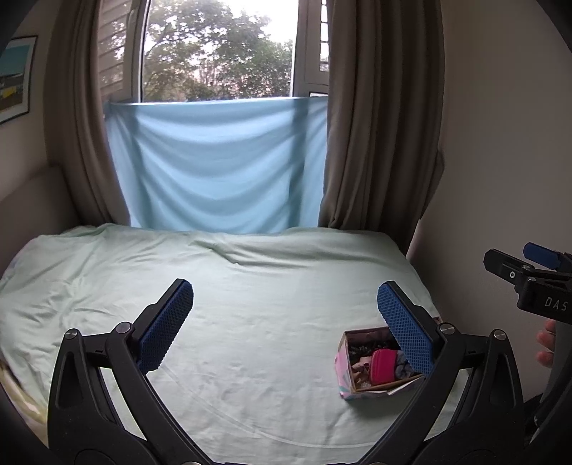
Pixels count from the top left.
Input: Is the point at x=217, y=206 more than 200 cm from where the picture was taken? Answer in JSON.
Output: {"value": false}
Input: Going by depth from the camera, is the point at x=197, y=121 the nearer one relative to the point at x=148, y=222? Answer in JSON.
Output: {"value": true}
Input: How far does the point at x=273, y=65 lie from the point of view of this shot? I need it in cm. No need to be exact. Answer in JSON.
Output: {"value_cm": 89}
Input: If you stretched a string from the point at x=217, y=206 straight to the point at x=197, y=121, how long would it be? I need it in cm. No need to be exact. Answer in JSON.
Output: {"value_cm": 49}
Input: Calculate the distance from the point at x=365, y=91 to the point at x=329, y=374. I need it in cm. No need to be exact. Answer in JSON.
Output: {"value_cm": 98}
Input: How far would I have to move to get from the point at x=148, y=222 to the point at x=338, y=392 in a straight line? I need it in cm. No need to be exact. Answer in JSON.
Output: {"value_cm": 136}
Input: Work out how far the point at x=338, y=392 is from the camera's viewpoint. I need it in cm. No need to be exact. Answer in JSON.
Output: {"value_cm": 43}
